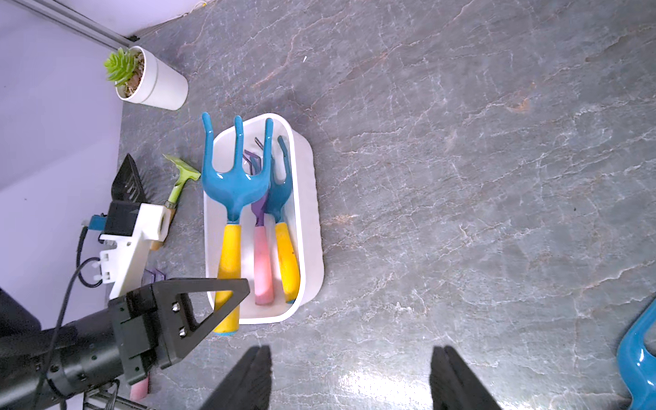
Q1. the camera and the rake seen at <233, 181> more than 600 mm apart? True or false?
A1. false

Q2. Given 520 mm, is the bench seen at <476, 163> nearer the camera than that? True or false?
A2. true

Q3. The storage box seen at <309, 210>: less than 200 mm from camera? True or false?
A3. false

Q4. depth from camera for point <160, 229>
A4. 308 mm

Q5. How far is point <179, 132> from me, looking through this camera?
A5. 604 mm

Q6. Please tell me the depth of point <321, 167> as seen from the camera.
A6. 432 mm

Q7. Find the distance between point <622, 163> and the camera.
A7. 266 mm

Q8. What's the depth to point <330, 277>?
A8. 409 mm

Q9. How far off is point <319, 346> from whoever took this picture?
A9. 407 mm

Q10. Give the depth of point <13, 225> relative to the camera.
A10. 590 mm

